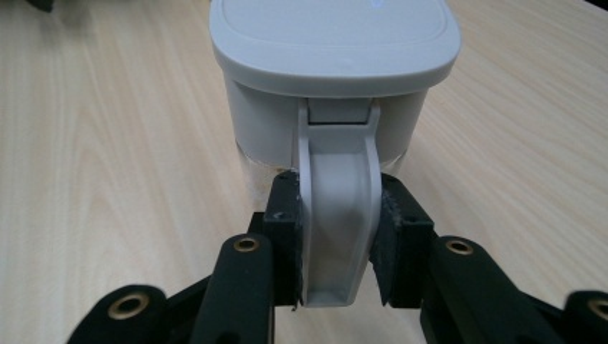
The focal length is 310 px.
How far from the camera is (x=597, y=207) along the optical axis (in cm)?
19.1

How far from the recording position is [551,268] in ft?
0.545

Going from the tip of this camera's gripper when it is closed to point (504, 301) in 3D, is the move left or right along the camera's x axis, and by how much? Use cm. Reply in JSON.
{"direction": "right", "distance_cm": 2.6}

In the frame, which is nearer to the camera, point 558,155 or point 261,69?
point 261,69

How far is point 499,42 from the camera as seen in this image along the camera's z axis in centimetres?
30.1

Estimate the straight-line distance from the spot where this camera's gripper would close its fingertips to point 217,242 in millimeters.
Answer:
86

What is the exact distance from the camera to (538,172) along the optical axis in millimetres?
206

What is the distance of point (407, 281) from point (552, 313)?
0.028 meters

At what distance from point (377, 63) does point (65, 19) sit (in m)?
0.359

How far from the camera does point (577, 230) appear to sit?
0.181 metres

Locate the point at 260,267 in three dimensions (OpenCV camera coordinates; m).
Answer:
(-0.009, 0.019, 0.063)

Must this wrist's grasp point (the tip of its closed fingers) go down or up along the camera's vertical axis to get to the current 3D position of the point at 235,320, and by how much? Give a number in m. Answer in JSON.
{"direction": "down", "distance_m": 0.018}

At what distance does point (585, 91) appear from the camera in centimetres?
25.9

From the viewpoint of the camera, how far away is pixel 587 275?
0.164m

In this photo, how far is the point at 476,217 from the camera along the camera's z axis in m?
0.184

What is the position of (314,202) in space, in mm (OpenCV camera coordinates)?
(3, 8, 85)

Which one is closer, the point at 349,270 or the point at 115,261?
the point at 349,270

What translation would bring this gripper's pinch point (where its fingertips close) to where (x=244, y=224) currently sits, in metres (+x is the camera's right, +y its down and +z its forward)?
(-0.042, 0.023, 0.064)

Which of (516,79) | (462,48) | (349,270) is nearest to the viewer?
(349,270)

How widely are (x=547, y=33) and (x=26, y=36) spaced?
499mm

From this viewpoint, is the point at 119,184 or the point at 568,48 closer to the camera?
the point at 119,184

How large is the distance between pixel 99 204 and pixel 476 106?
272 millimetres

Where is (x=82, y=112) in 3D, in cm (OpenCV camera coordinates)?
(-16.1, -4.3, 22.5)

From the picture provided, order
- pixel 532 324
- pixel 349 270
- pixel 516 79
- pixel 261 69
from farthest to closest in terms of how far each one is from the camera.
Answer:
1. pixel 516 79
2. pixel 349 270
3. pixel 261 69
4. pixel 532 324

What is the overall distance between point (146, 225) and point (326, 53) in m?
0.147

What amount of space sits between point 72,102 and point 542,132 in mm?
351

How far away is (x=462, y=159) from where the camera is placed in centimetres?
21.0
